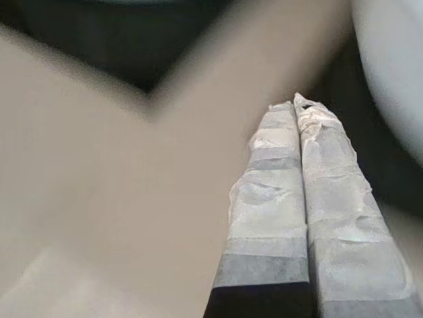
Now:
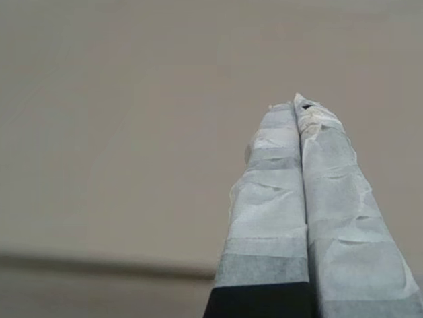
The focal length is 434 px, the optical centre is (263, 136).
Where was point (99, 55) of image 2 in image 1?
[133, 290]
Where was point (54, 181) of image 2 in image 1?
out of view
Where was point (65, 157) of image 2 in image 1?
out of view
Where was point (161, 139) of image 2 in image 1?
out of view
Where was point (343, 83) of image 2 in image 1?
out of view
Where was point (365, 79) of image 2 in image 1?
out of view
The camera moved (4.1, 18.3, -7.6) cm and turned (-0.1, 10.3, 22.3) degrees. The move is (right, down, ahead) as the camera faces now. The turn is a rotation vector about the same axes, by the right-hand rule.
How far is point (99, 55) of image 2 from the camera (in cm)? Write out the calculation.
In image 1: (133, 290)
Lens distortion: small
With the camera's turn undone = (133, 290) rotated by (0.1, -10.3, -22.3) degrees = (119, 354)
Parallax in y = 354 - 55 = 299 px
Pixels from centre = 354 - 136 = 218 px
Depth = (focal length * move down - pixels from centre * move ahead) / parallax = (434 * 18.3 - 218 * (-7.6)) / 299 = (7942.2 - (-1656.8)) / 299 = 9599 / 299 = 32.1 cm
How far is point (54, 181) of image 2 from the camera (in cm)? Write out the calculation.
In image 1: out of view, so can't triangulate
Depth by eye ≈ 26.7 cm
